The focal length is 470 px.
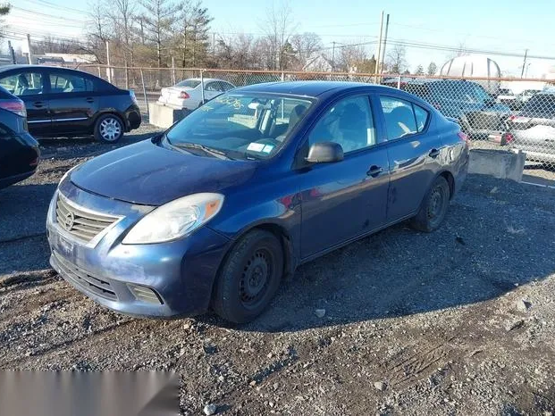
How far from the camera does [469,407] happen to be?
2.71 metres

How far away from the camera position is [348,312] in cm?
367

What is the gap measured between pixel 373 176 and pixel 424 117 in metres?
1.42

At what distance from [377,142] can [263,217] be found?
5.50ft

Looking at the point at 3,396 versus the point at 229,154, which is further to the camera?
the point at 229,154

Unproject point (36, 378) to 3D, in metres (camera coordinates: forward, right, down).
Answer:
(2.73, -1.41, 1.00)

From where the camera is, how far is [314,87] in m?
4.35

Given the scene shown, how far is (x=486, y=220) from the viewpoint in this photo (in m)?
6.04

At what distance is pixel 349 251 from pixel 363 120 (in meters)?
1.35

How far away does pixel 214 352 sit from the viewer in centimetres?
306

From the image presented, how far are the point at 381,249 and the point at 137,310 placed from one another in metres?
2.77

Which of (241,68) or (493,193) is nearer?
(493,193)

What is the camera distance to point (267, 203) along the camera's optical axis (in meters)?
3.29

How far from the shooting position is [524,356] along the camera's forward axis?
3.25 meters

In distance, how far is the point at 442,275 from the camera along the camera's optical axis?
14.6 feet

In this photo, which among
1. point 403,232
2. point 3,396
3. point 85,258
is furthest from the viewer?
point 403,232

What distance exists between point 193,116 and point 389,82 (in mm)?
8671

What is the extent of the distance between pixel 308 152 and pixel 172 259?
1.42 m

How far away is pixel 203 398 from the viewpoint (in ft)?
8.68

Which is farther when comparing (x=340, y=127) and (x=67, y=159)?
(x=67, y=159)

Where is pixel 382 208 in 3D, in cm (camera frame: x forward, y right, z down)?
(444, 100, 0)

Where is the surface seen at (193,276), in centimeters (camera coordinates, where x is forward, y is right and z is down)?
(294, -53, 43)

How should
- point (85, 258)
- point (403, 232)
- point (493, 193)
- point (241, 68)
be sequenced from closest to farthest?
point (85, 258) → point (403, 232) → point (493, 193) → point (241, 68)
